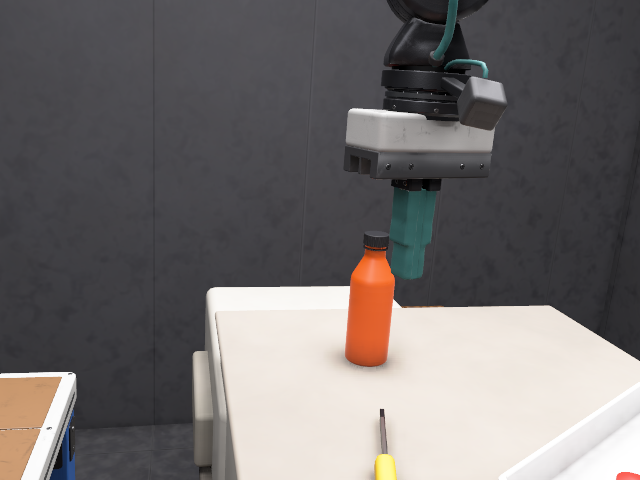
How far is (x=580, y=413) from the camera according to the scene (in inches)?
29.25

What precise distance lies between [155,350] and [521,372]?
1459 millimetres

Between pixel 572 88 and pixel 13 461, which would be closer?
pixel 13 461

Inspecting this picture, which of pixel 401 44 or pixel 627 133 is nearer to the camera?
pixel 401 44

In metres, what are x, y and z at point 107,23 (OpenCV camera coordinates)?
(-0.612, -0.624, 1.752)

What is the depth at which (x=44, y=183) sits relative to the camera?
182.4 cm

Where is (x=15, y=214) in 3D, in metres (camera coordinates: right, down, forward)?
(-0.916, -0.077, 1.829)

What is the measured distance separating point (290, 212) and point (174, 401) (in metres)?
0.766

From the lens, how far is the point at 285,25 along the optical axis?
1.858m

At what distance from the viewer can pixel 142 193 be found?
1893mm

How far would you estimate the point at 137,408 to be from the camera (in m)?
2.068

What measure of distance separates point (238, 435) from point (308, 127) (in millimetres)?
1423

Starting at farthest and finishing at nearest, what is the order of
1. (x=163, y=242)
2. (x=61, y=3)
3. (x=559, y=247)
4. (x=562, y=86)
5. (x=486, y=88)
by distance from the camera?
(x=559, y=247) → (x=562, y=86) → (x=163, y=242) → (x=61, y=3) → (x=486, y=88)

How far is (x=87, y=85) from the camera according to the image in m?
1.782

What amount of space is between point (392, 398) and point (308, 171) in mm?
1314

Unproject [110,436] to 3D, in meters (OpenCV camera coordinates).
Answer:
(-0.695, 0.651, 2.015)

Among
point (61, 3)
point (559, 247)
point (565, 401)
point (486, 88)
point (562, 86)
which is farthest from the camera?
point (559, 247)

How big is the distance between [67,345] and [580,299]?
6.111 ft

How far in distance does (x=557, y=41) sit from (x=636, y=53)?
0.315 m

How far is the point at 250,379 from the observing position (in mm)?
773

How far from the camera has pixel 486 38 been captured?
2.003 meters

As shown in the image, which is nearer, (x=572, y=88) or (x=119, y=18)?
(x=119, y=18)

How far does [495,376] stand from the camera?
2.713 feet
